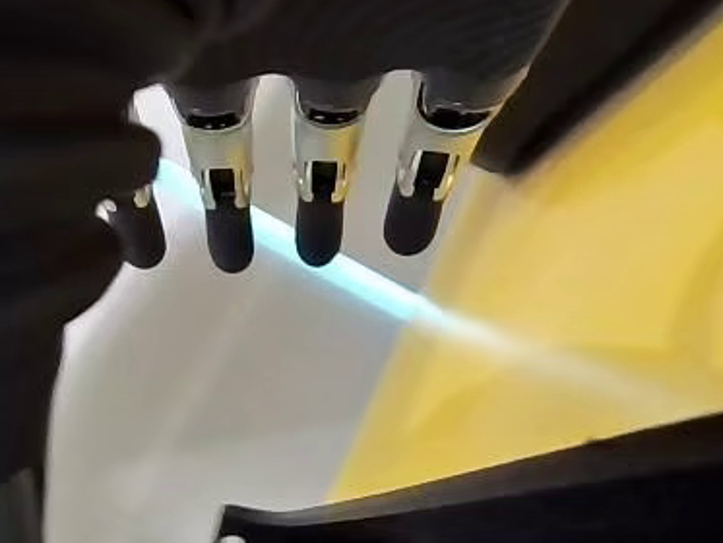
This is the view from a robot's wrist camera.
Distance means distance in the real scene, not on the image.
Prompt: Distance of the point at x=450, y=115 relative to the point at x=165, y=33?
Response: 7.7 cm

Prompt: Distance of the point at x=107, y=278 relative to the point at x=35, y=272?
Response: 1.1 cm

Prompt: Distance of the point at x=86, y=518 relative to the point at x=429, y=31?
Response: 57.5 cm

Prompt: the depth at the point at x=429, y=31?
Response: 9.3 cm

